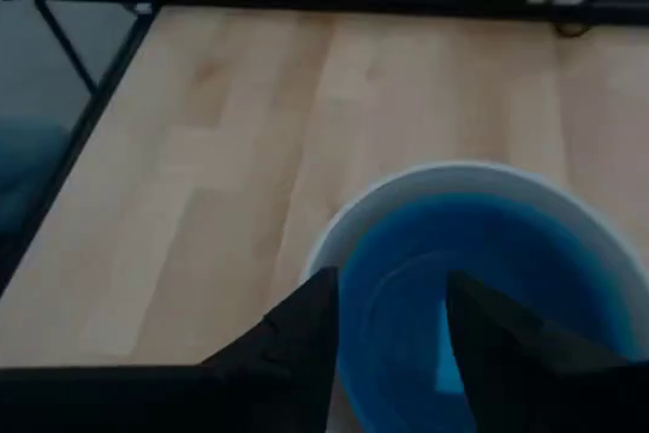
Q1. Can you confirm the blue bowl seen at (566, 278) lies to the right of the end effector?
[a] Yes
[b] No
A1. a

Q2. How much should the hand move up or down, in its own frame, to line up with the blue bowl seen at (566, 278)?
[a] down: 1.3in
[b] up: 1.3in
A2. a

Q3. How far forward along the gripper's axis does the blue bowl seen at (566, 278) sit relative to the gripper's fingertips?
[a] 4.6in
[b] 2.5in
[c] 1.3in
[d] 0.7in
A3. b

